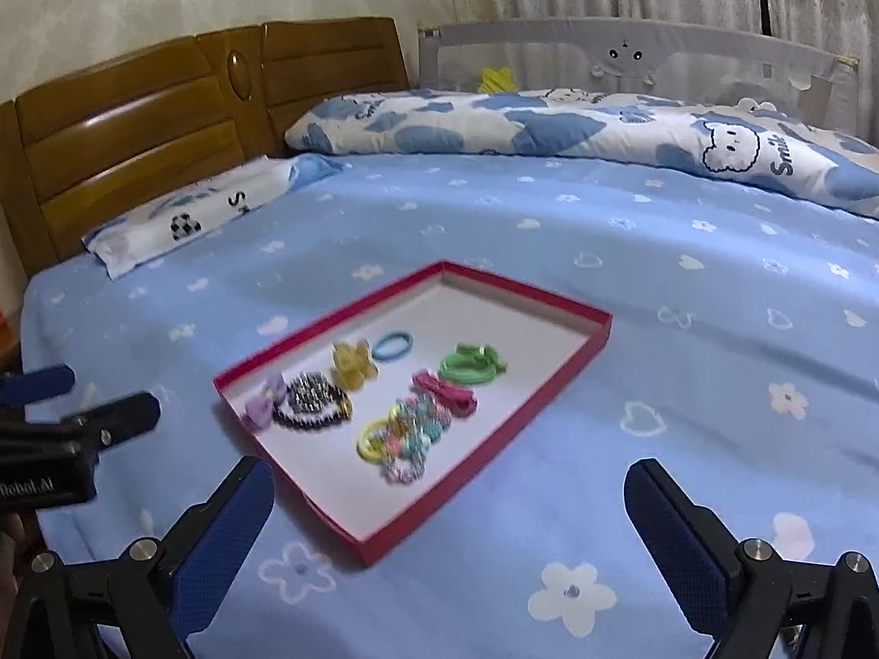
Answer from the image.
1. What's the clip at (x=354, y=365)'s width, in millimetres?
approx. 35 millimetres
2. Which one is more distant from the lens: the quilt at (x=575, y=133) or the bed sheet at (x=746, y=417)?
the quilt
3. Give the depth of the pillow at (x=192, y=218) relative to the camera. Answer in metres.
approx. 0.812 metres
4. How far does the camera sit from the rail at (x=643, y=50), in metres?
approx. 1.182 metres
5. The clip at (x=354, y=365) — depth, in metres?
approx. 0.333 metres
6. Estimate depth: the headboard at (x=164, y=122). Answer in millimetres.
approx. 962 millimetres
